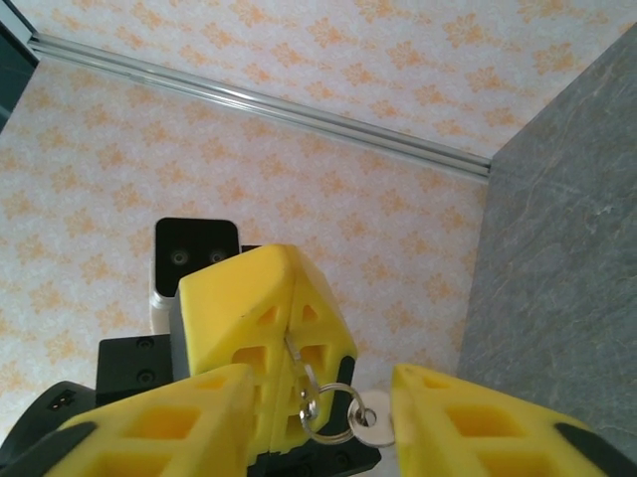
What distance is there between the surface at column 574, row 184 and the surface at column 13, row 193 (mm)?
922 millimeters
Determine the distance from the surface at column 236, row 295 to the surface at column 560, row 66. Give it in mm.
584 millimeters
In the actual world, the surface at column 210, row 435 is how far from the surface at column 448, row 233 (mm)?
747 millimeters
How far away from the viewer does the surface at column 448, row 233 sit (mm)?
759 millimeters
Seen from the camera, which is farther off, the surface at column 236, row 295 or the surface at column 560, row 66?
the surface at column 560, row 66
Along the viewing direction, how far away is the surface at column 13, row 193 (mm)?
730 millimeters
